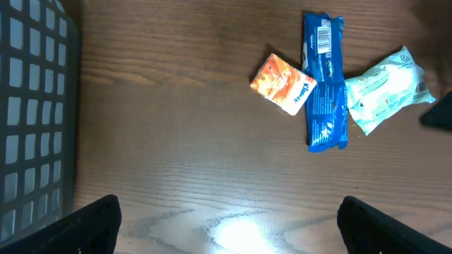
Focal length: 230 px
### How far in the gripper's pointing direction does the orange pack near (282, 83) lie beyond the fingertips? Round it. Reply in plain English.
Moving straight along its axis, the tool tip reaches the level of the orange pack near (282, 83) after 22 cm.

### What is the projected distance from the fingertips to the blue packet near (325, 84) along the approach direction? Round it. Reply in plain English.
To be level with the blue packet near (325, 84), the gripper must still advance 22 cm.

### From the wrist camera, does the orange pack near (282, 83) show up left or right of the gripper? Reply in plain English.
The side of the gripper that the orange pack near (282, 83) is on is the right.

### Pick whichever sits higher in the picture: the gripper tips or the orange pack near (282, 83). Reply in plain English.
The orange pack near (282, 83) is higher in the picture.

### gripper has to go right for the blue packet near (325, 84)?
yes

